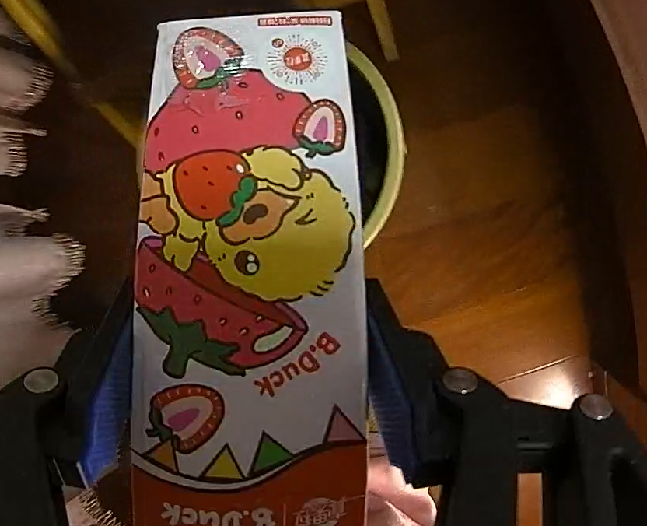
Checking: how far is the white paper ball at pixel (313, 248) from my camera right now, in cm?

This image doesn't seem to have a white paper ball in it.

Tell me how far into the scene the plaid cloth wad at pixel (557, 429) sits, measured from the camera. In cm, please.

This image doesn't seem to have a plaid cloth wad in it.

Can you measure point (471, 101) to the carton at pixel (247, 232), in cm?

~53 centimetres

